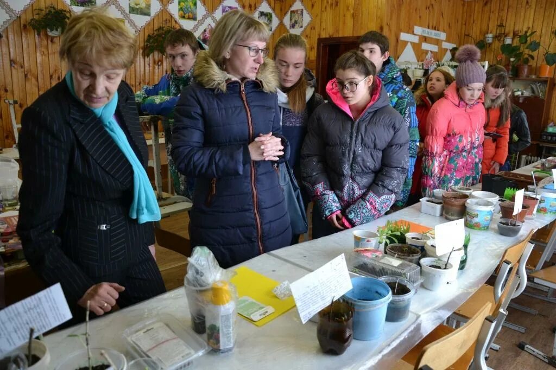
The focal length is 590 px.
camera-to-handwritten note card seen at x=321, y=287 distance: 4.5 feet
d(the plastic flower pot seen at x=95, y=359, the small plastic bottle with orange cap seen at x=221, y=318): 0.9 feet
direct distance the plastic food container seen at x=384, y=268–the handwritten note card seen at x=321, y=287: 1.1 feet
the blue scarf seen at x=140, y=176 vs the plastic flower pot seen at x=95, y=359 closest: the plastic flower pot
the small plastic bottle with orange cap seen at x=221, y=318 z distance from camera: 4.3 feet
